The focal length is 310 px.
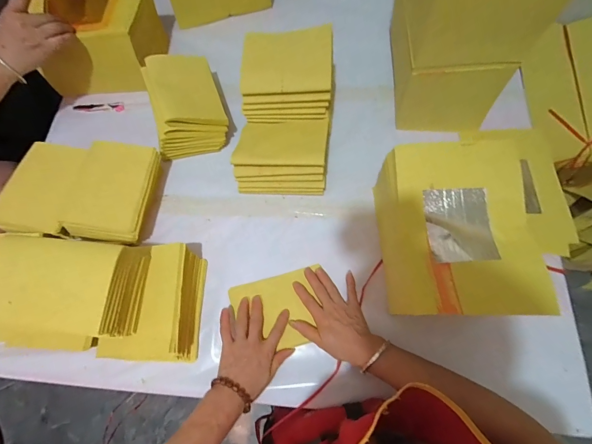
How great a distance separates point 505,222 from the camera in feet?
1.318

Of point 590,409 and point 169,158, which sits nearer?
point 590,409

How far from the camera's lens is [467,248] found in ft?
1.304

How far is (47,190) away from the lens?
1.750 ft

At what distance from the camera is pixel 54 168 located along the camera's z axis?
1.781ft

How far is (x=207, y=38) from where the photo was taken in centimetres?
73.5

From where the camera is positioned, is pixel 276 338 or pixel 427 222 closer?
pixel 427 222

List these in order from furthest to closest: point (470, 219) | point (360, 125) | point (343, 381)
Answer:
point (360, 125) > point (343, 381) > point (470, 219)

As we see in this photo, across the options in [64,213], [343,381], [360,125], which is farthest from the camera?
[360,125]

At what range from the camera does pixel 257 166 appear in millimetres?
546

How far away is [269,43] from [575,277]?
5.489 feet

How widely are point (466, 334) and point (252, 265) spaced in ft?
1.206

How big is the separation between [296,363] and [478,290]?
0.920 feet

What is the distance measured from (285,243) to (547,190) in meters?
0.480

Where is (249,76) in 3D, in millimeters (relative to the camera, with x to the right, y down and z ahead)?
(-82, -256, 548)

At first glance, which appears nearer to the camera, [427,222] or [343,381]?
[427,222]

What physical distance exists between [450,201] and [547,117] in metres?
0.623

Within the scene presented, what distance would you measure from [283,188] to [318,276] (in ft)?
0.557

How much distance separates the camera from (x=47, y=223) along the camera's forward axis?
0.521 m

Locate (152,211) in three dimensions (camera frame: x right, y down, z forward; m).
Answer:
(-0.273, -0.020, 0.593)

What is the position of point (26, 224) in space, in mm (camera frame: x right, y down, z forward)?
(-451, 4, 522)

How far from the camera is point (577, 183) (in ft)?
2.709

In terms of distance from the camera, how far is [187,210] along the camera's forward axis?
0.592m
